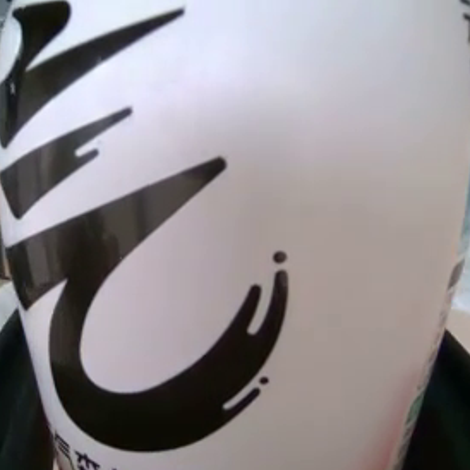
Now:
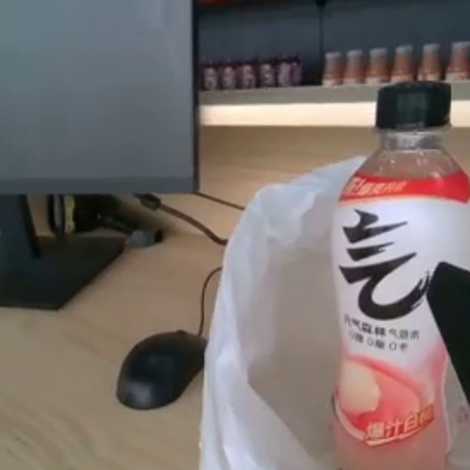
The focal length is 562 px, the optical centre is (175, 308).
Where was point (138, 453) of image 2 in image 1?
out of view
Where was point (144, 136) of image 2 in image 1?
out of view
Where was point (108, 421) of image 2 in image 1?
out of view
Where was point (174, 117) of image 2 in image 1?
out of view
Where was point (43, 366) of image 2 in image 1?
out of view
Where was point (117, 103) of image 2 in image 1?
out of view
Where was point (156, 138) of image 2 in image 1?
out of view
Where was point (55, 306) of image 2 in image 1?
out of view
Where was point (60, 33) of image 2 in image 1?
out of view
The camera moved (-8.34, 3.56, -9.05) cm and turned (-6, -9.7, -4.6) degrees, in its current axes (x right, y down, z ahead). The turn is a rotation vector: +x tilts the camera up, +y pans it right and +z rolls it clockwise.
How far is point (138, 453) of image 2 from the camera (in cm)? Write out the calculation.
In image 1: out of view, so can't triangulate
Depth ≈ 38.5 cm
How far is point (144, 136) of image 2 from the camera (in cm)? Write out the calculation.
In image 1: out of view, so can't triangulate
Depth ≈ 55.2 cm
